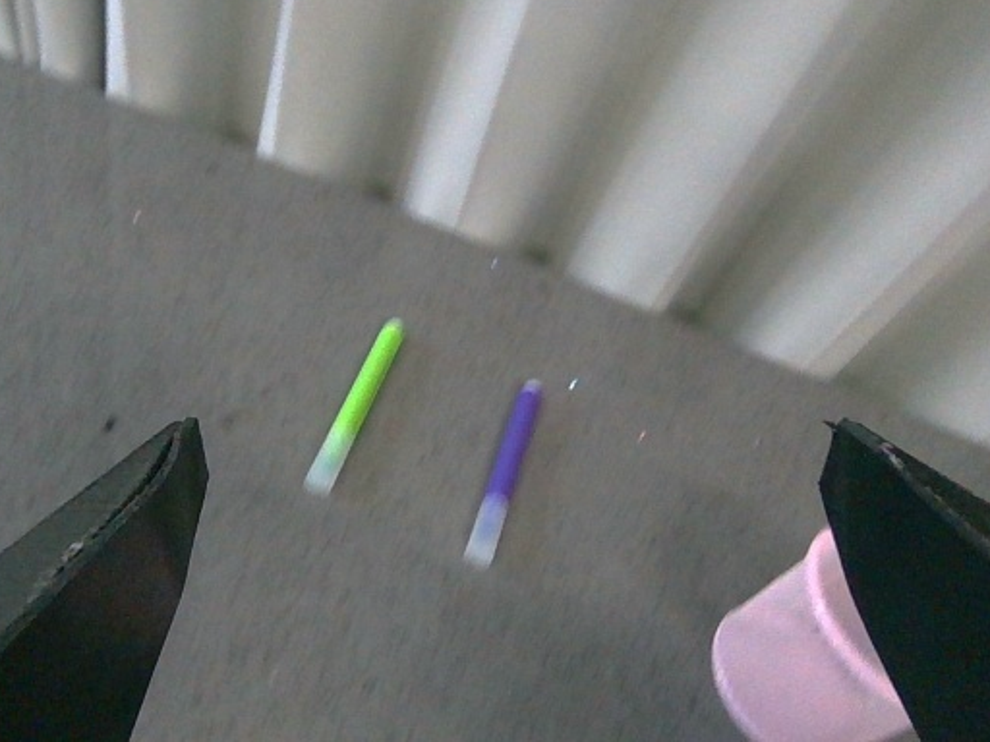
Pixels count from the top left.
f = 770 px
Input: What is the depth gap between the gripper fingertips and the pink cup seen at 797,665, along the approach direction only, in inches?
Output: 6 inches.
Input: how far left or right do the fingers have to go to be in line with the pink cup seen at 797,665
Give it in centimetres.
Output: 16 centimetres right.
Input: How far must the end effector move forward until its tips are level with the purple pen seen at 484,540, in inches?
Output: 9 inches.
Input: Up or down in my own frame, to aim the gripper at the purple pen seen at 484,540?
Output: Down.
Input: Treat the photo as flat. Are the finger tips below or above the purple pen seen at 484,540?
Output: Above.
